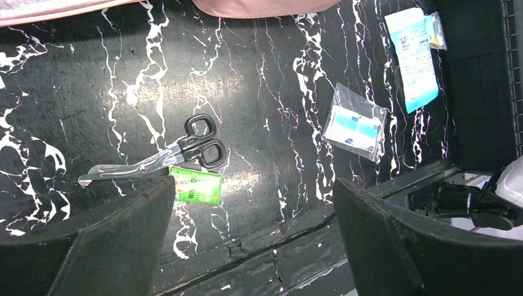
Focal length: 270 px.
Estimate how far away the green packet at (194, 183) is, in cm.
28.8
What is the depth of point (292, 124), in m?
0.364
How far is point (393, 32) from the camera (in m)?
0.458
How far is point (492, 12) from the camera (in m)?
0.452
